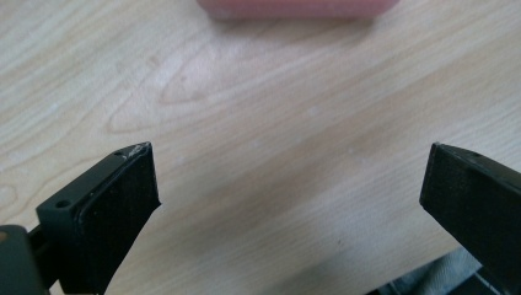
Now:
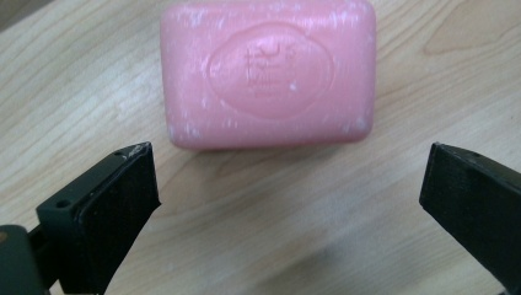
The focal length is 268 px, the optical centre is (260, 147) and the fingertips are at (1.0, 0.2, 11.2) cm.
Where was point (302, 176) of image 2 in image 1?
[328, 63]
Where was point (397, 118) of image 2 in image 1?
[430, 5]
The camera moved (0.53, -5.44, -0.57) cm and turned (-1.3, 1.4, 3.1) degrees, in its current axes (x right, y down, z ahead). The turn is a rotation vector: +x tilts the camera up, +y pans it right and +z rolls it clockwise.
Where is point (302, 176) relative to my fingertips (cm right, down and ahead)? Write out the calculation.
Same point in image 1: (328, 63)
Lens distortion: small
Corrected for the turn = (328, 63) rotated by (1.3, -1.4, -3.1) degrees = (317, 53)
Parallax in y = 53 − 176 = -123 px
Pixels from centre = 53 − 147 = -94 px
Depth = (focal length × move down − pixels from centre × move ahead) / parallax = (268 × (-5.44) − (-94) × (-0.57)) / (-123) = (-1457.92 − 53.58) / (-123) = -1511.5 / (-123) = 12.3 cm
Right of the camera = (x − centre x) × depth / focal length = (302 − 260) × 12.3 / 268 = 1.9 cm
Down from the camera = (y − centre y) × depth / focal length = (176 − 147) × 12.3 / 268 = 1.3 cm
From the fingertips = (right, down, depth) − fingertips = (1.9, 1.3, 12.3) − (1.0, 0.2, 11.2) = (0.9, 1.1, 1.1) cm
Between the fingers? maybe
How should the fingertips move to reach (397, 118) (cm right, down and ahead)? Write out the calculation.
Same point in image 1: (430, 5)
Lens distortion: small
Corrected for the turn = (430, 5) rotated by (1.3, -1.4, -3.1) degrees = (415, -10)
Parallax in y = -10 − 118 = -128 px
Pixels from centre = -10 − 147 = -157 px
Depth = (focal length × move down − pixels from centre × move ahead) / parallax = (268 × (-5.44) − (-157) × (-0.57)) / (-128) = (-1457.92 − 89.49) / (-128) = -1547.41 / (-128) = 12.1 cm
Right of the camera = (x − centre x) × depth / focal length = (397 − 260) × 12.1 / 268 = 6.2 cm
Down from the camera = (y − centre y) × depth / focal length = (118 − 147) × 12.1 / 268 = -1.3 cm
From the fingertips = (right, down, depth) − fingertips = (6.2, -1.3, 12.1) − (1.0, 0.2, 11.2) = (5.2, -1.5, 0.9) cm
Between the fingers? no
